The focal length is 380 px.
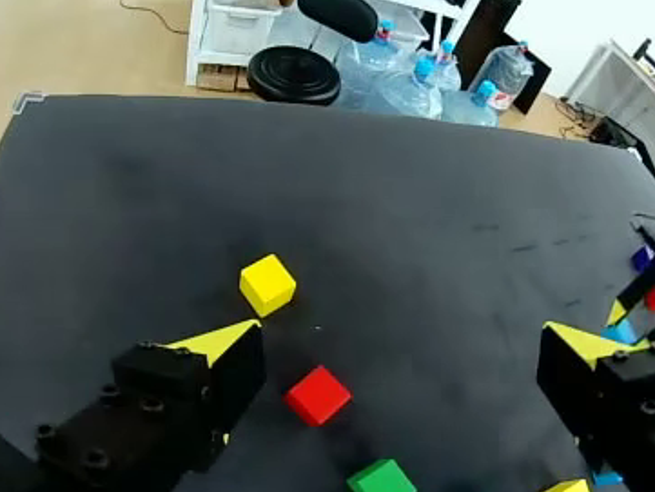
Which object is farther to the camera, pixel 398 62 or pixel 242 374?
pixel 398 62

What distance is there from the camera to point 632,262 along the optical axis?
0.45 metres

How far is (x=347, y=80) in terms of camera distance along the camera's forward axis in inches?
53.47

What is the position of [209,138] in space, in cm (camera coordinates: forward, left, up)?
(36.7, 12.4, 10.4)

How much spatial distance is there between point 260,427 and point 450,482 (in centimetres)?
14.8

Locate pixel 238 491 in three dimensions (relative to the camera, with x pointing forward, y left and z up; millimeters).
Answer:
(215, 67, -166)

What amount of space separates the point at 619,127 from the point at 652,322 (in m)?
2.66

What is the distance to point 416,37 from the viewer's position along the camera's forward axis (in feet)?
4.79

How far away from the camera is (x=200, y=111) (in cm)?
38.4

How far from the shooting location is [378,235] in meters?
0.36

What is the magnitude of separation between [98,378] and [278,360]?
0.14 m

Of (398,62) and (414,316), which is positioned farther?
(398,62)

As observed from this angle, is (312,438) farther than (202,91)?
No

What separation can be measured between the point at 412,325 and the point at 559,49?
2.63 m

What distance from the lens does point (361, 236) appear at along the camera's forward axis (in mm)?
354

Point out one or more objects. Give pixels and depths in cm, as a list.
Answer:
- red cube (316, 393): 24.0 cm
- green cube (383, 485): 21.3 cm

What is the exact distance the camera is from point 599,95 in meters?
2.31

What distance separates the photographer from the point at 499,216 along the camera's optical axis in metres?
0.42
